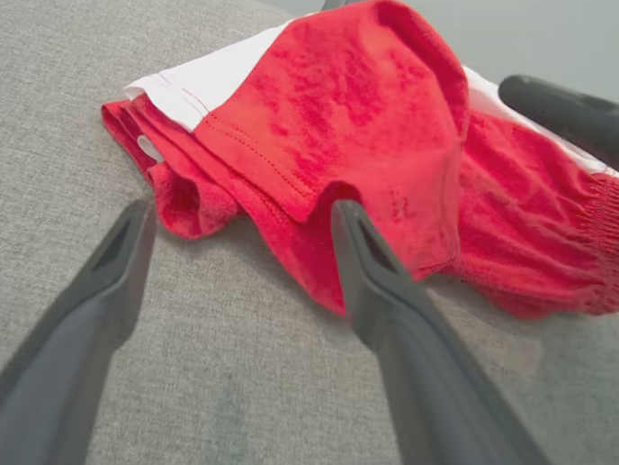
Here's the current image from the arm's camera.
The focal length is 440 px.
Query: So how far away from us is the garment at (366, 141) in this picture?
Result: 0.187 metres
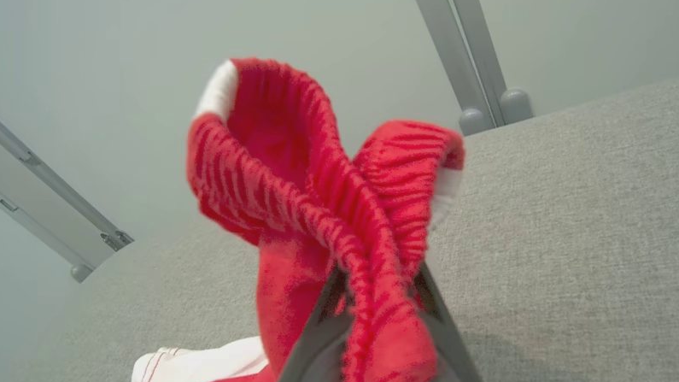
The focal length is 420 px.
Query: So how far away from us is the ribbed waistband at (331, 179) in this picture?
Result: 0.096 metres
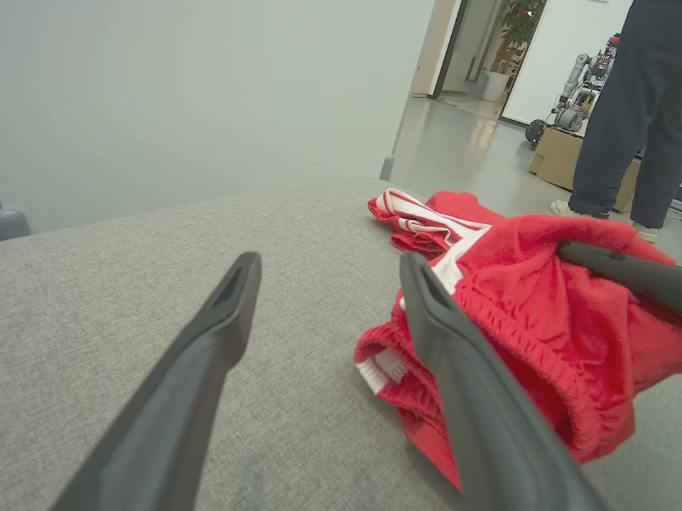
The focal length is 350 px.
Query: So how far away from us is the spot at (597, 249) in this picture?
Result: 0.184 metres
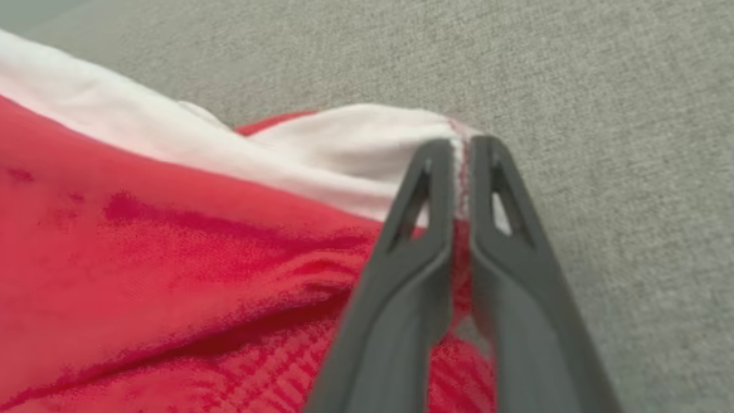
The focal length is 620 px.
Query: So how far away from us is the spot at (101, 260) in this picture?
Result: 0.176 metres
